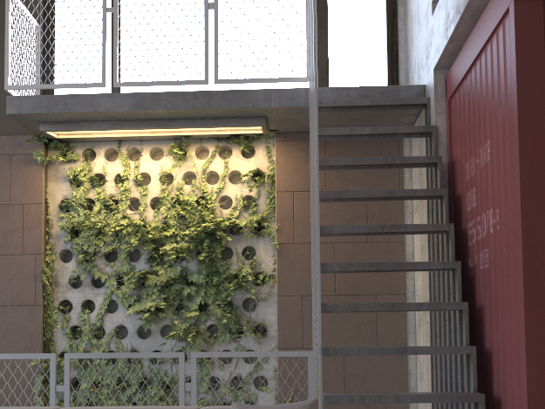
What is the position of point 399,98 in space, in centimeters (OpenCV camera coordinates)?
(106, -87, 652)

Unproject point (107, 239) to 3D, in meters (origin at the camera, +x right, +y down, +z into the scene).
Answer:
(-1.63, 0.35, 7.55)

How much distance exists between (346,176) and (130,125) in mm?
2092

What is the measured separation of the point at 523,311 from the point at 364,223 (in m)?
3.24

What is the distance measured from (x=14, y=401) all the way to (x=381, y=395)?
13.5ft

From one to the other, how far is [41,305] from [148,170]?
170 cm

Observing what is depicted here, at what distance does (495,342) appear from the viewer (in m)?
4.82

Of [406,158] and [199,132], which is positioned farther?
[199,132]

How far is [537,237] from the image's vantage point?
4224 millimetres

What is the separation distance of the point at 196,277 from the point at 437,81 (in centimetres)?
287

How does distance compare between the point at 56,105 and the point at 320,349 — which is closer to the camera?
the point at 320,349

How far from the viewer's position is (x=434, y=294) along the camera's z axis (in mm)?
6215

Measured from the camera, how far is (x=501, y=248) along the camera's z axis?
4691 mm

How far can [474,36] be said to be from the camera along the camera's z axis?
17.6ft

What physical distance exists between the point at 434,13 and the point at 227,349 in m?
3.54

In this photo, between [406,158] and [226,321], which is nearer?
[406,158]

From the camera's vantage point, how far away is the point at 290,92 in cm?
675

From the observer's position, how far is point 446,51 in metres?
5.98

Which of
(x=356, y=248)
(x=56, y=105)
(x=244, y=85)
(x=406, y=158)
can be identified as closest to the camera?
(x=406, y=158)

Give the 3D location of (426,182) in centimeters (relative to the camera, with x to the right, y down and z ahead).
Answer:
(130, -18, 657)

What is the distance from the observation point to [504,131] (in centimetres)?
468

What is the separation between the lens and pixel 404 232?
5.75 m

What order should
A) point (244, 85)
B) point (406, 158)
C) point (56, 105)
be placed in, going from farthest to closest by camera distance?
point (244, 85), point (56, 105), point (406, 158)
